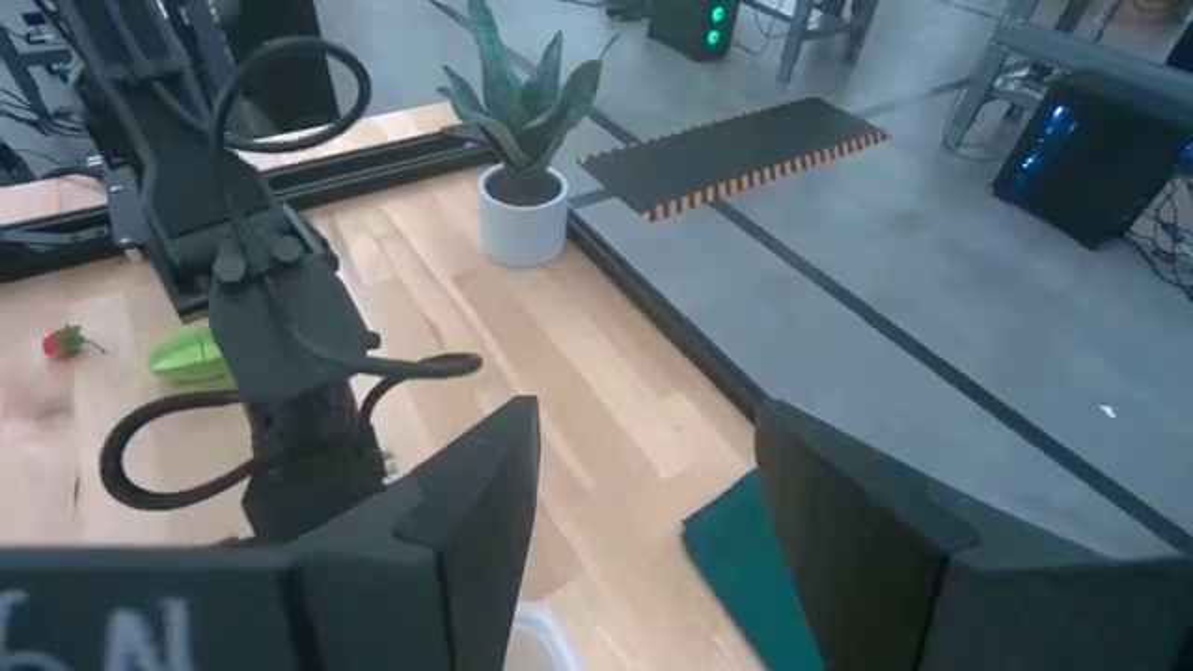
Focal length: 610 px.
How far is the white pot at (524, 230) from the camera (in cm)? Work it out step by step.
Physical size: about 9.0 cm
Edge pixels: (479, 216), (565, 216)
Size in pixels = 565 - 479 = 86 px
Depth = focal length * physical size / size in pixels = 610 * 9.0 / 86 = 63.8 cm
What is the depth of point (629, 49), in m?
3.586
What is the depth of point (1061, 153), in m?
2.389
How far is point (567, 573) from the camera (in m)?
0.420
